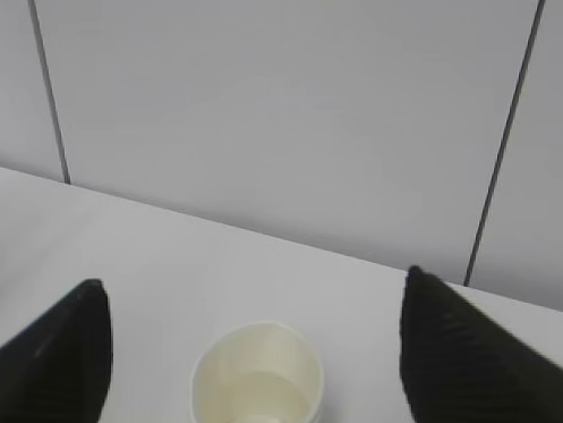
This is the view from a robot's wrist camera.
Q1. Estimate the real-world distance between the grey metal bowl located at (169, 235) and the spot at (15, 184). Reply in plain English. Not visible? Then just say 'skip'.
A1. skip

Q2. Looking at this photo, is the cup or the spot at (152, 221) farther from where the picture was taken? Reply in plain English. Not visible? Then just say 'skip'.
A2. Comparing how far the cup and the spot at (152, 221) are from the camera, the farther is the spot at (152, 221).

